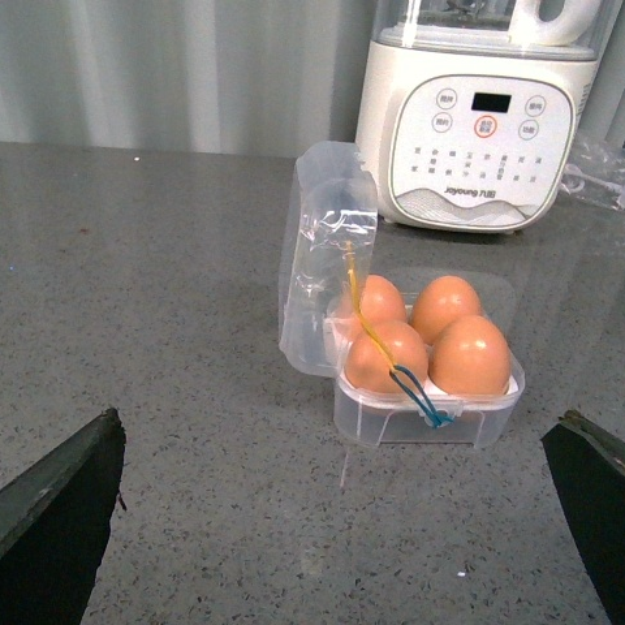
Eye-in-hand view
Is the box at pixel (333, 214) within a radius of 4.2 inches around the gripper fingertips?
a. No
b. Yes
a
